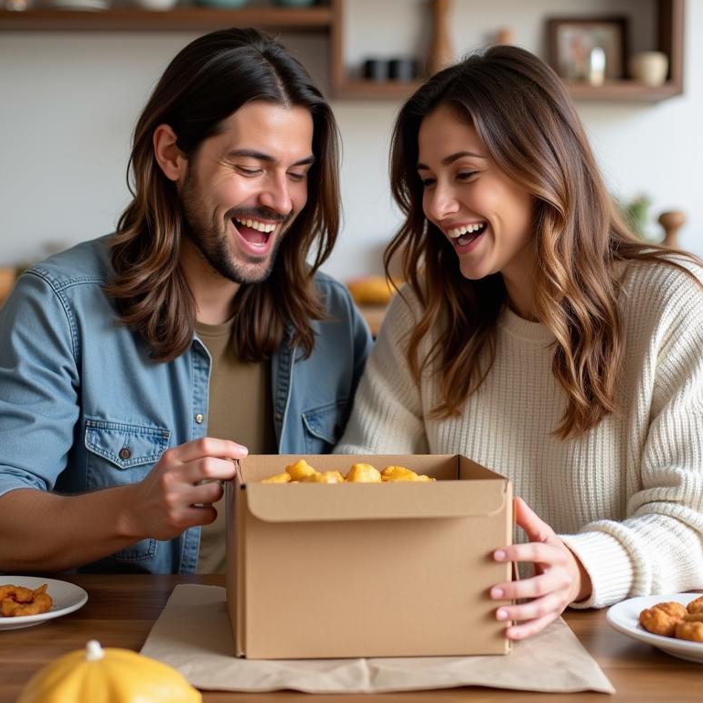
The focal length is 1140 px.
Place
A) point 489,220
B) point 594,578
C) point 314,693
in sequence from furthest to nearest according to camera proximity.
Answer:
1. point 489,220
2. point 594,578
3. point 314,693

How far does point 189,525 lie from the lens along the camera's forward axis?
1354 mm

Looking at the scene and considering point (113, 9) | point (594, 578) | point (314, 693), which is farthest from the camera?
point (113, 9)

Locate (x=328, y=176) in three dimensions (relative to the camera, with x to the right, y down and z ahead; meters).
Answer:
(-0.04, -0.32, 2.05)

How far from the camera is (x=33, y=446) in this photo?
5.44ft

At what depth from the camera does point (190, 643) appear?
47.7 inches

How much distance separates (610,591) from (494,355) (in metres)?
0.57

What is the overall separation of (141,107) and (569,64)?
144 cm

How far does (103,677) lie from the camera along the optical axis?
97cm

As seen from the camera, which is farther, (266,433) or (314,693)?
(266,433)

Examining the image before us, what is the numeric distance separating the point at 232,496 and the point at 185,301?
720mm

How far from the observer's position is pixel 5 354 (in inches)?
68.5

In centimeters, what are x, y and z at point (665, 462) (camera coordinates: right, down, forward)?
(43, 15, 156)

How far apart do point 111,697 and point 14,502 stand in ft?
2.04

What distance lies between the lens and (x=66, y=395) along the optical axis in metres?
1.75

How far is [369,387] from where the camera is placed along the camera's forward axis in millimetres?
1926

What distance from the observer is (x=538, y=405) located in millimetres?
1776

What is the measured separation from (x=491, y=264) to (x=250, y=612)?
2.64ft

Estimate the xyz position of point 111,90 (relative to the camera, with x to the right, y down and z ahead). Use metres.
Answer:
(-0.82, -0.89, 3.87)

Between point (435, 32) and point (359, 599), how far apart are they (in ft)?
9.61

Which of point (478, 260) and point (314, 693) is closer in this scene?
point (314, 693)

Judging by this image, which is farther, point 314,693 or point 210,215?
point 210,215

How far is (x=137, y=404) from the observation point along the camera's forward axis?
1.84m
